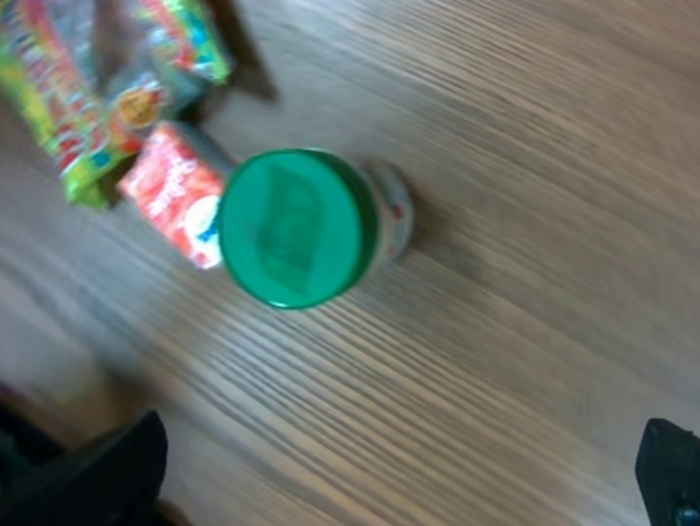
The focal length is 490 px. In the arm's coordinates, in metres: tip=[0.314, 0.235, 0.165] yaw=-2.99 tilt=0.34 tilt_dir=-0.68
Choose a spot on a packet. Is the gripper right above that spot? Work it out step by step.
Packet: pixel (105, 56)
Spot straight below the gripper: (480, 268)
Error right in the picture ≈ -0.207 m
Error up in the picture ≈ 0.115 m
Picture right, in the arm's axes = (cos(yaw), sin(yaw)) = (cos(-2.99), sin(-2.99)) = (-0.989, -0.151)
Picture up, in the arm's axes = (-sin(yaw), cos(yaw)) = (0.151, -0.989)
Move = error right · picture right + error up · picture up = -0.207 · (-0.989, -0.151) + 0.115 · (0.151, -0.989) = (0.222, -0.082) m
Target = tip + move = (0.314, 0.235) + (0.222, -0.082) = (0.536, 0.153) m
Distance to move = √(0.222² + (-0.082)²) = 0.237 m
Lined up (within 0.02 m)? 0.237 ≥ 0.02, so no
